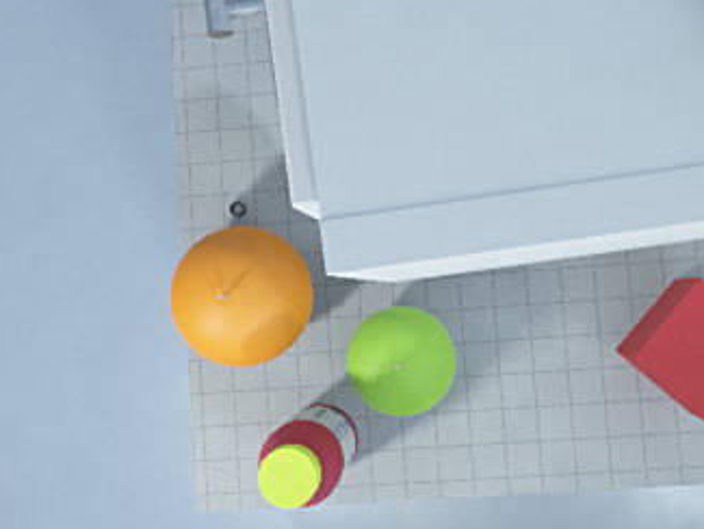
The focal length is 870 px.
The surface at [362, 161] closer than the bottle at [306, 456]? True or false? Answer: True
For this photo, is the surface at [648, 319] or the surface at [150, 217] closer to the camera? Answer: surface at [648, 319]
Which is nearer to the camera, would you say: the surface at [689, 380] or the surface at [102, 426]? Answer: surface at [689, 380]
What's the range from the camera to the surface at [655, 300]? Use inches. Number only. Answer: 21.0
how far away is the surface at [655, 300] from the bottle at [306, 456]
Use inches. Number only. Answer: 9.5
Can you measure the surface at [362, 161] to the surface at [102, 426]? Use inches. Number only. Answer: 40.2
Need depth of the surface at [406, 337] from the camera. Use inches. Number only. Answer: 19.5
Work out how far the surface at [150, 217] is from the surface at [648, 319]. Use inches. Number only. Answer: 32.7
